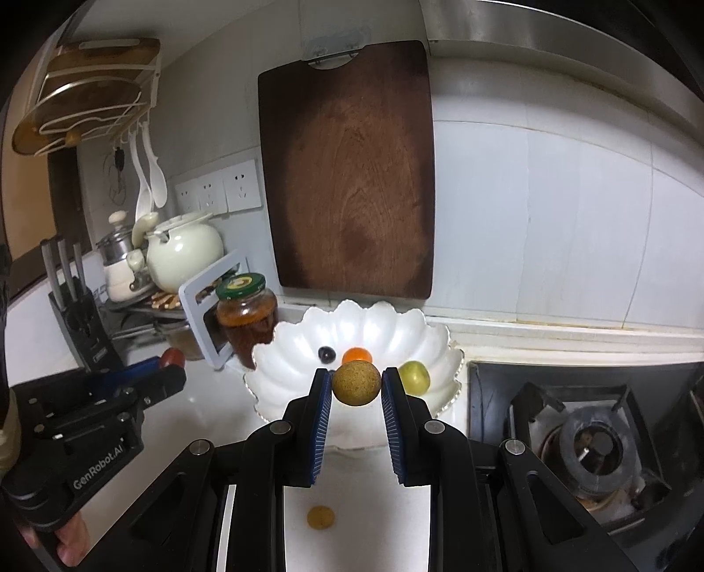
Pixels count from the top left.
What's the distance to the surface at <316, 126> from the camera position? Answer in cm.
33.0
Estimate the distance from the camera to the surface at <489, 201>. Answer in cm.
33.5
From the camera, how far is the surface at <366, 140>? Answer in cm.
32.0
